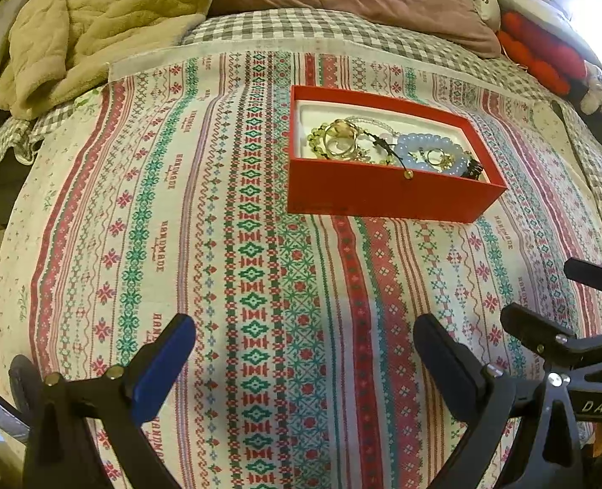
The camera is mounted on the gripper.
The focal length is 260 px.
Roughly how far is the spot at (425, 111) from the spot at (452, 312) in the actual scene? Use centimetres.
18.0cm.
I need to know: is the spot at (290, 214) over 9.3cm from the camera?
Yes.
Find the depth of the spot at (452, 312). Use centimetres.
16.7cm.
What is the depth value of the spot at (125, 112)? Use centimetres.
26.7cm.
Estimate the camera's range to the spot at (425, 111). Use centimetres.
20.1cm.
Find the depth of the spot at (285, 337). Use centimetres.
15.2cm.
